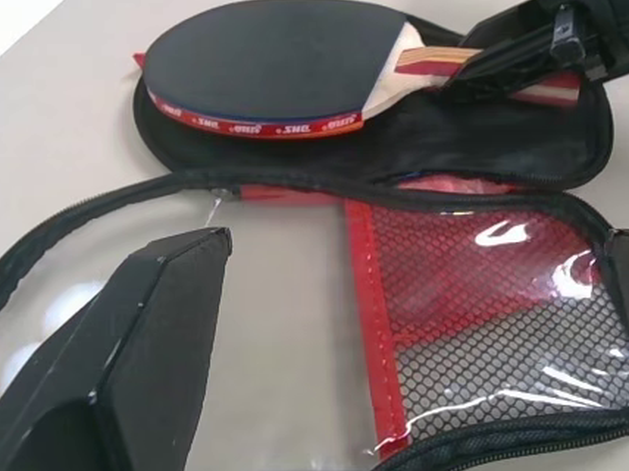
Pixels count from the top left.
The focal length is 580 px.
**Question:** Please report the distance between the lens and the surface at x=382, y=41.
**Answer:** Roughly 31.2 centimetres.

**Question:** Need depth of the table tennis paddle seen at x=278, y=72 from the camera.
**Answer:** Looks like 30.0 centimetres.

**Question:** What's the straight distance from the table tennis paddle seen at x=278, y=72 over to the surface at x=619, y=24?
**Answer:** It comes to 16.4 centimetres.

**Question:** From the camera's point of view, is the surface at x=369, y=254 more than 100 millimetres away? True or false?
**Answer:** true

